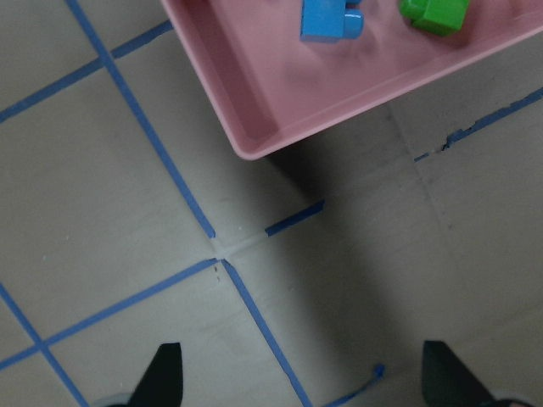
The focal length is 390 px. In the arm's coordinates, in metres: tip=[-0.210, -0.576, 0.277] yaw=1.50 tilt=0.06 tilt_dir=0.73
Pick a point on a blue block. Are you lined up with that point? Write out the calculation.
Blue block: at (328, 21)
Going straight down, the gripper lands at: (275, 217)
Error right in the image: about 0.051 m
Error up in the image: about 0.192 m
Image right, in the arm's axes = (cos(yaw), sin(yaw)) = (cos(1.50), sin(1.50)) = (0.071, 0.997)
Image up, in the arm's axes = (-sin(yaw), cos(yaw)) = (-0.997, 0.071)
Move = error right * image right + error up * image up = 0.051 * (0.071, 0.997) + 0.192 * (-0.997, 0.071) = (-0.188, 0.064) m
Target = tip + move = (-0.210, -0.576) + (-0.188, 0.064) = (-0.398, -0.512) m
Length of the move = sqrt((-0.188)^2 + 0.064^2) = 0.199 m
Lined up (within 0.02 m)? 0.199 >= 0.02, so no
